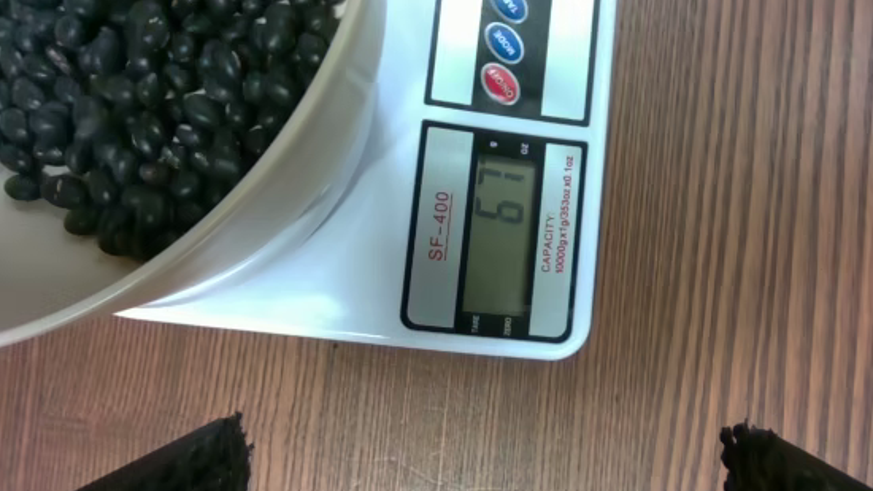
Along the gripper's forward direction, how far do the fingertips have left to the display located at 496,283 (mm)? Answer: 76 millimeters
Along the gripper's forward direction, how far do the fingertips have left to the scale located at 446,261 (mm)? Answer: 78 millimeters
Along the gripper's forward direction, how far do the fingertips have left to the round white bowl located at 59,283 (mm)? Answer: 46 millimeters
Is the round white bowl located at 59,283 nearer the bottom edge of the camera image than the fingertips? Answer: no
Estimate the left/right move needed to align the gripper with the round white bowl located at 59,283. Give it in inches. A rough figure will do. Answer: 4 inches left
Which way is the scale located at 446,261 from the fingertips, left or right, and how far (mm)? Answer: 17 millimeters left
